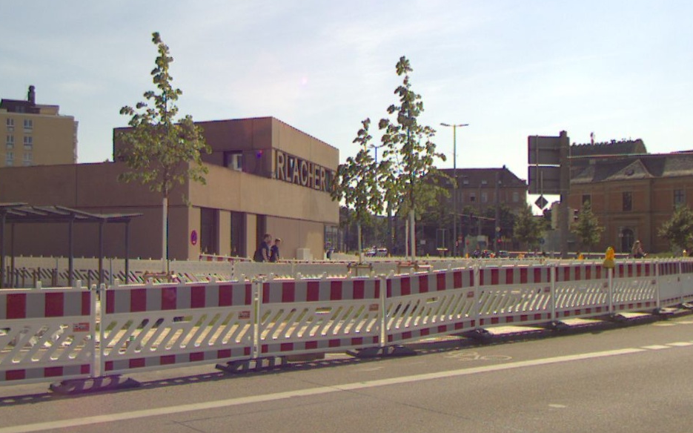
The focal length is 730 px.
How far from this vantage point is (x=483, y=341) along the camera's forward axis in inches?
447

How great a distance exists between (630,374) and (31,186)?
25.6m

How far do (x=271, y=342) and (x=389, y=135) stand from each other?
9981 millimetres

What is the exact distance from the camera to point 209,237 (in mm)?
29513

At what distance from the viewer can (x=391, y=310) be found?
1565 cm

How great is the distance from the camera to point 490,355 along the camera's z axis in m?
9.71

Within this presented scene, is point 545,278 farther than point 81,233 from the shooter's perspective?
No

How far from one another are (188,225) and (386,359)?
59.6 ft

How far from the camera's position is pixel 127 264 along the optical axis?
2348 cm

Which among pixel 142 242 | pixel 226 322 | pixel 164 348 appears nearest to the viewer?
pixel 164 348

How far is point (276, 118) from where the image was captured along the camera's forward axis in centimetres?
3671

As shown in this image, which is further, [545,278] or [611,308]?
[611,308]

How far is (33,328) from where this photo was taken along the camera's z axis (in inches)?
437

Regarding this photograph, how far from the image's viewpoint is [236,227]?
106ft

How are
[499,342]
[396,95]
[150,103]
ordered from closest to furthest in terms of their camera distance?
[499,342]
[150,103]
[396,95]

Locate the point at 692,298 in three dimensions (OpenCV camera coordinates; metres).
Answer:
(8.12, 1.90, 19.39)

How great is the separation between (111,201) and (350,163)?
975cm

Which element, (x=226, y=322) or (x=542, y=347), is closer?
(x=542, y=347)

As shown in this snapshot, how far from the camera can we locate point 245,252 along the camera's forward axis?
26.7m

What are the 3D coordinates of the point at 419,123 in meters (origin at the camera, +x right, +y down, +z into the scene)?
(1.70, -2.17, 18.45)

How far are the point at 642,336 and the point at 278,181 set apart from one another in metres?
26.4

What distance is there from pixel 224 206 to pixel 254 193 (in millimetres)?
3809

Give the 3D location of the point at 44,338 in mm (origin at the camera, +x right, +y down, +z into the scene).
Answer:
(-4423, 1723, 10123)
